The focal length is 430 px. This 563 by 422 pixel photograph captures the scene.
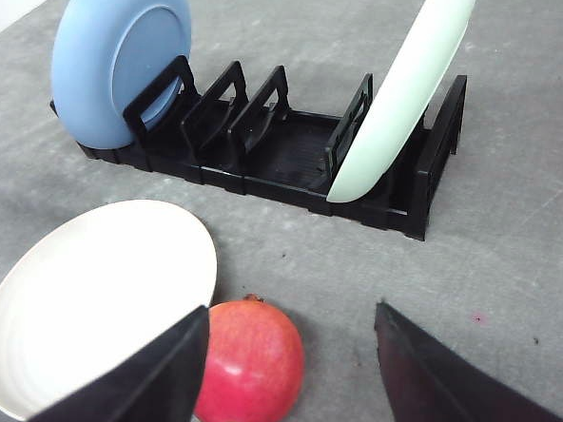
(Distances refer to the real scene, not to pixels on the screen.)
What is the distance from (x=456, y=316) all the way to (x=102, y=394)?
0.278m

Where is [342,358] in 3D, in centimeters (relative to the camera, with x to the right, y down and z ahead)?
(4.3, 10.5, 30.2)

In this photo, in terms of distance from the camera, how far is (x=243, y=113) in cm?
38.0

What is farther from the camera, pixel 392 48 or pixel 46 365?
pixel 392 48

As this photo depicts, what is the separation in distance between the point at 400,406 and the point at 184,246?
320 mm

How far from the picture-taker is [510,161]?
38.2 centimetres

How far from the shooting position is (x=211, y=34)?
65.3 cm

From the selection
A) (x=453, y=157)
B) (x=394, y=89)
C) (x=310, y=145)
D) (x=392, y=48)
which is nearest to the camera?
(x=394, y=89)

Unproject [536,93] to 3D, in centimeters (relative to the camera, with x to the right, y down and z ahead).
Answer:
(25.7, -11.8, 43.0)

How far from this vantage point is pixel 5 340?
1.192 ft

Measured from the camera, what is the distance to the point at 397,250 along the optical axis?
1.143 ft

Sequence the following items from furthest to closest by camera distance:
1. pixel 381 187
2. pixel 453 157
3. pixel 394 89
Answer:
pixel 453 157 → pixel 381 187 → pixel 394 89

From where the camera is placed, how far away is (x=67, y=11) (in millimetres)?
348

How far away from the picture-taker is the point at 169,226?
16.05 inches

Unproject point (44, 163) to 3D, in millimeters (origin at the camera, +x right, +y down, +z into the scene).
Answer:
(-287, -57, 530)

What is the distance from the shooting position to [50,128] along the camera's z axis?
1.893 ft

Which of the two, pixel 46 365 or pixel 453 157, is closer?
pixel 46 365

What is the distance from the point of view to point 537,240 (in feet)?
1.075

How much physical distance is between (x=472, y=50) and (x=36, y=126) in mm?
561

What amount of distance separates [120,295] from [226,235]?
4.14 inches

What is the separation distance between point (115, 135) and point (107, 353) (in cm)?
21.7

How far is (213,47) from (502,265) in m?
0.489

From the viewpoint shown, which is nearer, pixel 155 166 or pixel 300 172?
pixel 300 172
